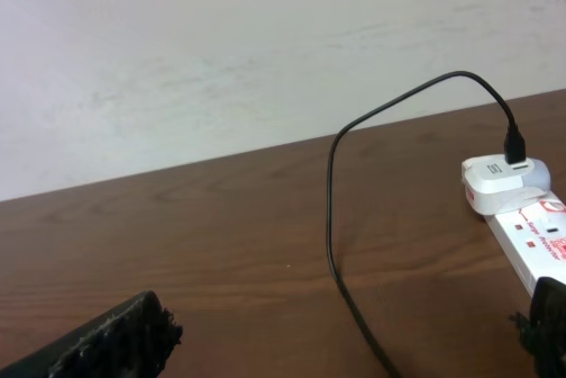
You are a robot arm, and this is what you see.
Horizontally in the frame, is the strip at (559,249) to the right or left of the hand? right
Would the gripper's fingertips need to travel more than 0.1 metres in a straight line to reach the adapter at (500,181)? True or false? true
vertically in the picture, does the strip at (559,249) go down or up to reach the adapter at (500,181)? up
